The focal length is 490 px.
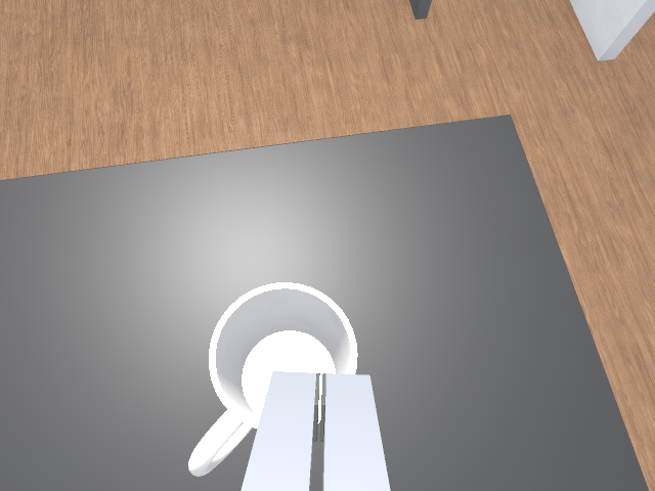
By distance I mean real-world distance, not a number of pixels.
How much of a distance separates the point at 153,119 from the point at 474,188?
1182mm

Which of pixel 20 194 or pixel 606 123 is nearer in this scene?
pixel 20 194

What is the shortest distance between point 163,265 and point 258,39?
4.246 ft

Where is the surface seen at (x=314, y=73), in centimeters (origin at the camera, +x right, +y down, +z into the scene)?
(-3.8, -50.8, 144.3)

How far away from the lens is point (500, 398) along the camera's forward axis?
0.332 meters

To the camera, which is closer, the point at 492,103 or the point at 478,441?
the point at 478,441

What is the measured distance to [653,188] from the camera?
1361 mm

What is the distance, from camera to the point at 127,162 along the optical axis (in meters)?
1.309

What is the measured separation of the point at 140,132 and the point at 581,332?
4.156 ft

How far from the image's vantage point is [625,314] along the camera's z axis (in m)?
1.227

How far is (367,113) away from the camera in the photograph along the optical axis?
140.3 centimetres

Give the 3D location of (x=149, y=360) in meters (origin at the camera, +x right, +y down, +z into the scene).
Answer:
(-0.120, 0.078, 0.330)

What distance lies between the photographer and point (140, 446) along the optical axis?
31.1cm

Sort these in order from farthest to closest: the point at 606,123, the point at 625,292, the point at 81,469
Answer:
the point at 606,123, the point at 625,292, the point at 81,469

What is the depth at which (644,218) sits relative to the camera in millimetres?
1326

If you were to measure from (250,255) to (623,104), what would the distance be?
1507 mm

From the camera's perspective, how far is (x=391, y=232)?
0.372 metres

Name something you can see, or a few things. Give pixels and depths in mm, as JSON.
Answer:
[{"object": "mug", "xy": [264, 347], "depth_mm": 333}]
